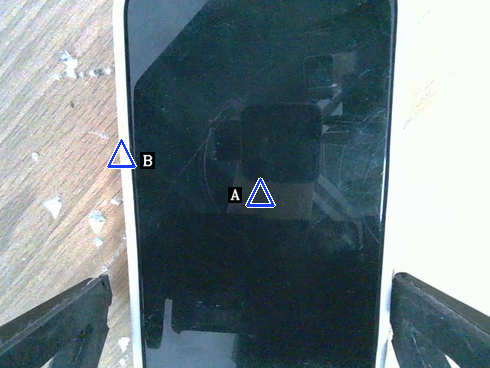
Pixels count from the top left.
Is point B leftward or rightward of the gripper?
left

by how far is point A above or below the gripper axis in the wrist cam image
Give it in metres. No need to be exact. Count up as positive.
+0.03

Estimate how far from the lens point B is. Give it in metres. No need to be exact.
0.09

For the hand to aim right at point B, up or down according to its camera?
up

